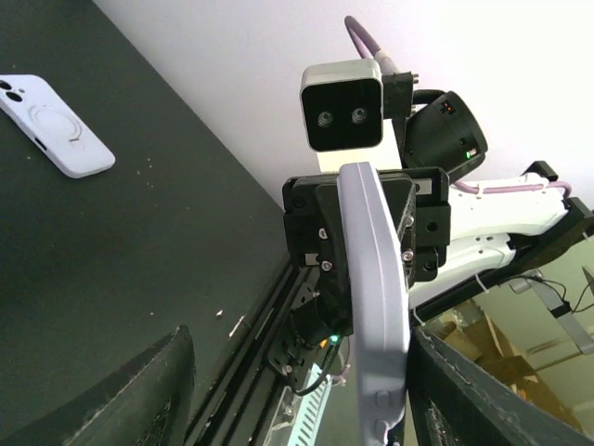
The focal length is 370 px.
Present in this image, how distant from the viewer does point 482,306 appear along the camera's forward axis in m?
2.874

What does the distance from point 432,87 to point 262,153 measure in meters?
0.362

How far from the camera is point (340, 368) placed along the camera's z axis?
0.594 metres

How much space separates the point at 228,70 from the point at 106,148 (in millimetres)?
358

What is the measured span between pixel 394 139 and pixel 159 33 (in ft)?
2.378

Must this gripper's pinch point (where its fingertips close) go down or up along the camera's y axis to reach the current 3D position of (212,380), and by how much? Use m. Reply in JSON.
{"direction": "down", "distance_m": 0.142}

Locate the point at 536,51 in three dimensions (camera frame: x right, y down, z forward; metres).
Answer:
(0.393, -0.287, 0.593)

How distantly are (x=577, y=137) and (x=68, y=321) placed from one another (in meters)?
0.800

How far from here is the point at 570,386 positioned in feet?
9.439

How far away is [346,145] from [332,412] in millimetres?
450

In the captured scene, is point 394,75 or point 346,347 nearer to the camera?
point 394,75

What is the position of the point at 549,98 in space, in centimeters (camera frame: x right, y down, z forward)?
(43.0, -21.9, 61.6)

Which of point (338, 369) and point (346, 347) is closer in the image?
point (338, 369)

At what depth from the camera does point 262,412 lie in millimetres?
441

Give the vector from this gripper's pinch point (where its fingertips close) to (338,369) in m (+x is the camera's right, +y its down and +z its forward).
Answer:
(0.064, 0.198, 0.493)

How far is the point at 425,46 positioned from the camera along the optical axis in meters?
0.634

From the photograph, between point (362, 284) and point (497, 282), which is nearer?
point (362, 284)

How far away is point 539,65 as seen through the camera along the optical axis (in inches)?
23.66

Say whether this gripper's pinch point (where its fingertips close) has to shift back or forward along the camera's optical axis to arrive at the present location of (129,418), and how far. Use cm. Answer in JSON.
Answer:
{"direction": "back", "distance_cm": 3.4}

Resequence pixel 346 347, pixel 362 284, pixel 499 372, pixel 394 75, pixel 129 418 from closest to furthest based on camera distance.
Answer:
1. pixel 129 418
2. pixel 362 284
3. pixel 394 75
4. pixel 346 347
5. pixel 499 372

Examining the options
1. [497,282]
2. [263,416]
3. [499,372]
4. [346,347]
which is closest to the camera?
[263,416]

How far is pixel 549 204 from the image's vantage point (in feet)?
1.351

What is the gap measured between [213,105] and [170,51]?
139 millimetres

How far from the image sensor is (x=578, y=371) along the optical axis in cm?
280.7

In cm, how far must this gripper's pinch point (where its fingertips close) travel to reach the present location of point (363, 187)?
5.0

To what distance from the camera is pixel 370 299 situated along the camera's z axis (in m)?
0.085

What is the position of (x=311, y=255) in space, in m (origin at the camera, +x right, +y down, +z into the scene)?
(0.009, 0.019, 0.241)
